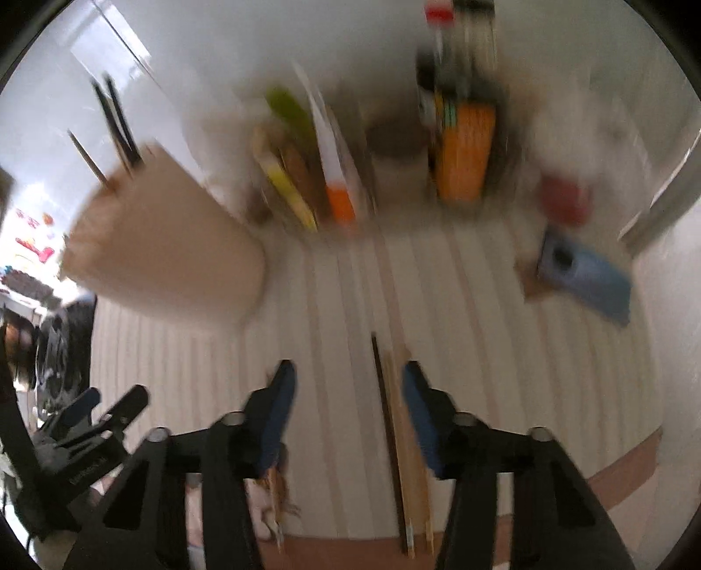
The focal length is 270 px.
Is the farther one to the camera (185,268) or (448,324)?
(448,324)

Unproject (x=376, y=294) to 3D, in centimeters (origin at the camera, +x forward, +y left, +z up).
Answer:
(26.3, -2.6, 0.3)

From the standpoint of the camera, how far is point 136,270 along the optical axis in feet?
0.457

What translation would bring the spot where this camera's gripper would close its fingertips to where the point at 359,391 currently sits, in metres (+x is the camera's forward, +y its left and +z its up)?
(0.106, -0.008, -0.049)

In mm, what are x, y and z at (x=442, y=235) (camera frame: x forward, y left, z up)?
(268, -97, 65)

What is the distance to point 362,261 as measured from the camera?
0.277m

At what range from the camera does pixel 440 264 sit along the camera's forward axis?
0.259 m

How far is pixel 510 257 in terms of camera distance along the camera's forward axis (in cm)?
24.5

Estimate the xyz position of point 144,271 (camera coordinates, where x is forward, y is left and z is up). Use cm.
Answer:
(14.5, 14.0, 1.8)

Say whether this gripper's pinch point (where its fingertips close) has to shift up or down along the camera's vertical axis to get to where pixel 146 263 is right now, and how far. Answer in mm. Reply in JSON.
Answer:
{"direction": "up", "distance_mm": 59}

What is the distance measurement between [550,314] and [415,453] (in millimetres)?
189

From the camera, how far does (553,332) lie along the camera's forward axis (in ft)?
0.691

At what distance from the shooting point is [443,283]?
252mm

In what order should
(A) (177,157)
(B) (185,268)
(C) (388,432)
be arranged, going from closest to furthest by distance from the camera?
(B) (185,268) → (C) (388,432) → (A) (177,157)

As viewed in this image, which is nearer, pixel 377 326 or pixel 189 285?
pixel 189 285

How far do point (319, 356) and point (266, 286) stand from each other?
0.100 metres

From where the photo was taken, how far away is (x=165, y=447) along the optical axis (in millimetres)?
61

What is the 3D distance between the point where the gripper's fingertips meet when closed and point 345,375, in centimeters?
11.9

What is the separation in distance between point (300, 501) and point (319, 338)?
17.0 cm

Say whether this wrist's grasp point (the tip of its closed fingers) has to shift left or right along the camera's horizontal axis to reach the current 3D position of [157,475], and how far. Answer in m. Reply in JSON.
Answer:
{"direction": "left", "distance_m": 0.056}

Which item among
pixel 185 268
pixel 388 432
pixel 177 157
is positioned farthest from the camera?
pixel 177 157

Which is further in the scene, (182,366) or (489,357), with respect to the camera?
(182,366)

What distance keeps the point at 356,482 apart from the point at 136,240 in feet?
0.854

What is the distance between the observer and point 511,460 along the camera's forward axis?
61mm

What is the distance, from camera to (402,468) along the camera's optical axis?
0.667ft

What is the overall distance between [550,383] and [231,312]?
1.027 ft
